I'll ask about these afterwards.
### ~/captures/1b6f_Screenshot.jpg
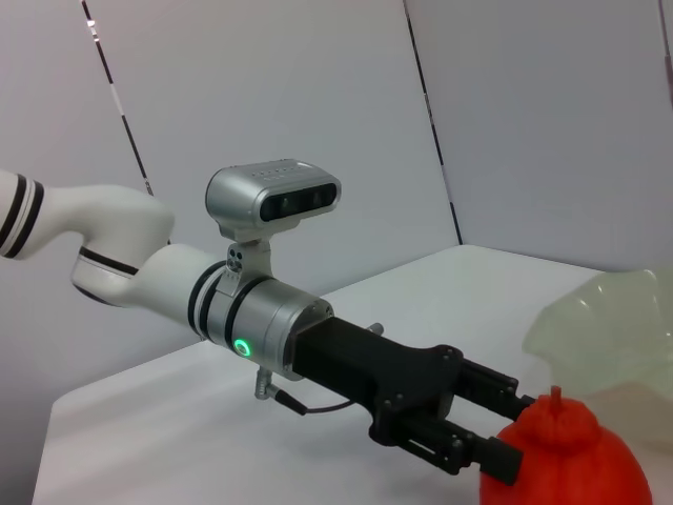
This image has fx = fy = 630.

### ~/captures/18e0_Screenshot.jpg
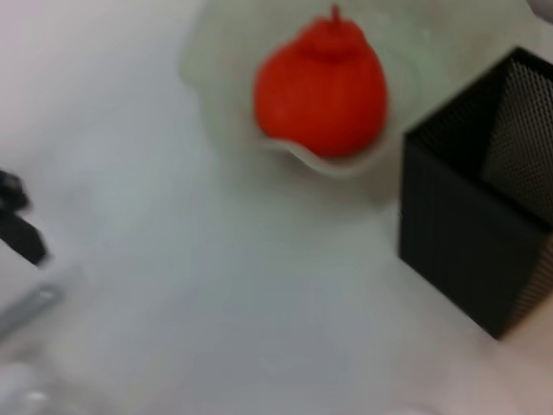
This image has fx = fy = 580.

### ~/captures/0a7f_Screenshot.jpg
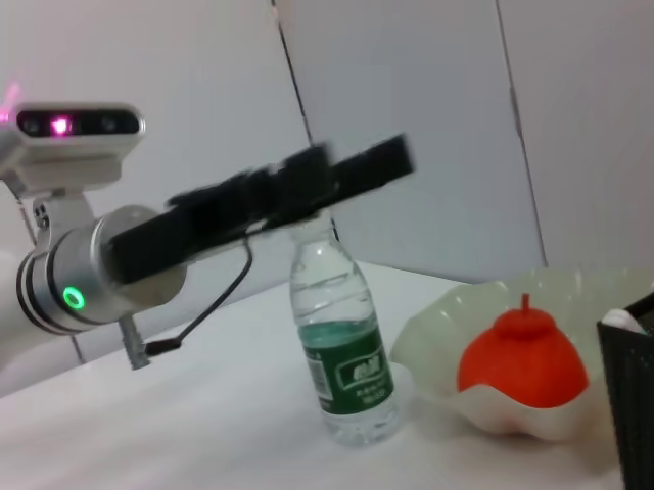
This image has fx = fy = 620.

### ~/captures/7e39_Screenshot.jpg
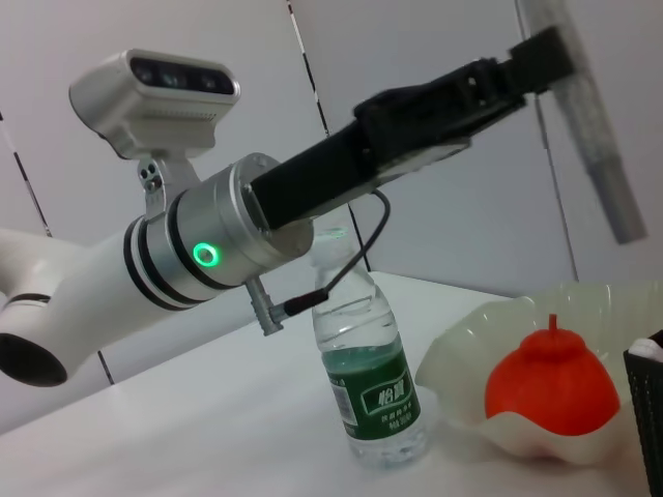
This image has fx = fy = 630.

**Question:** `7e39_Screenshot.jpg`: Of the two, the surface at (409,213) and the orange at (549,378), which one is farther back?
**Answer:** surface at (409,213)

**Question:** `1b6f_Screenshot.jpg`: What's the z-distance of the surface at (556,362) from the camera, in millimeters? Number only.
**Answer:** 438

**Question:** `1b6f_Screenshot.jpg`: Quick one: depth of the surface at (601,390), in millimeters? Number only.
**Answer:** 441

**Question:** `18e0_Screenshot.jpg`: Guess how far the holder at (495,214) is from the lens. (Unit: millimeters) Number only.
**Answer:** 231

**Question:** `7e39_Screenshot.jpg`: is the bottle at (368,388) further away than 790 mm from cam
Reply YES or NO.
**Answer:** NO.

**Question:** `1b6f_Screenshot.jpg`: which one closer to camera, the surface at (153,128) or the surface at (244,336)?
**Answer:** surface at (244,336)

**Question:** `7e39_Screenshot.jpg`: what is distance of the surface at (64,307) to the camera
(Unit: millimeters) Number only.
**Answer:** 365

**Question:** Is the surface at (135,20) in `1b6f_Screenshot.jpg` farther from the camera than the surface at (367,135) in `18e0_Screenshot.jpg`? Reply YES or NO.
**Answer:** YES.

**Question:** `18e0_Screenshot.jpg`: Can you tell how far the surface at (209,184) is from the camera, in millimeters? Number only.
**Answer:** 393

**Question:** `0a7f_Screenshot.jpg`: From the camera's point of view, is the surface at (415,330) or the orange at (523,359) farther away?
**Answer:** surface at (415,330)

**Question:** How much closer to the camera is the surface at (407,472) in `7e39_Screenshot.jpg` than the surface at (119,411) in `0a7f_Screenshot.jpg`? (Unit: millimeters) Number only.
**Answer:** 184

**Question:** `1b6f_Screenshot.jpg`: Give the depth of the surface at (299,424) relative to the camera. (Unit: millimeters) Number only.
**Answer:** 549

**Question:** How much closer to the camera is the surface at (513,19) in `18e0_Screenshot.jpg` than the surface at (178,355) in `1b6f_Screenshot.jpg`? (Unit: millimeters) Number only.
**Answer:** 458

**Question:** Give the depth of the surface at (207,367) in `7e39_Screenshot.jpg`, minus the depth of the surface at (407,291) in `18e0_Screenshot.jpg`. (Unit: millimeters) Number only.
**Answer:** 469

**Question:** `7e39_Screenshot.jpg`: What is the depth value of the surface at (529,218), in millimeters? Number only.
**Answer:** 645

